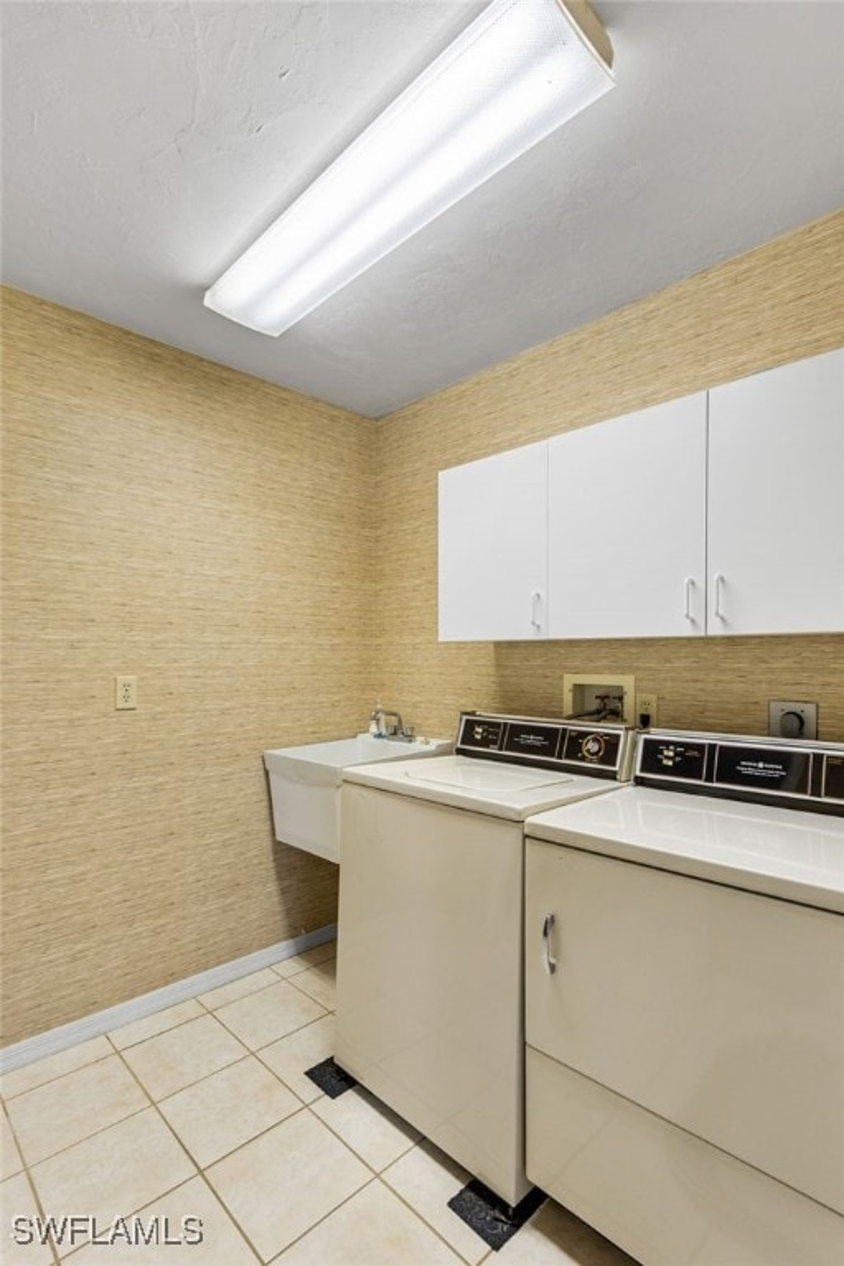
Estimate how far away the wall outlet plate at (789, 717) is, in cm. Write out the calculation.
Endpoints: (767, 720), (818, 720)
Actual size ≈ 14.1 cm
Apparent size = 818 − 767 = 51 px
Focal length ≈ 600 px
Depth = focal length × actual size / apparent size = 600 × 14.1 / 51 = 165.9 cm
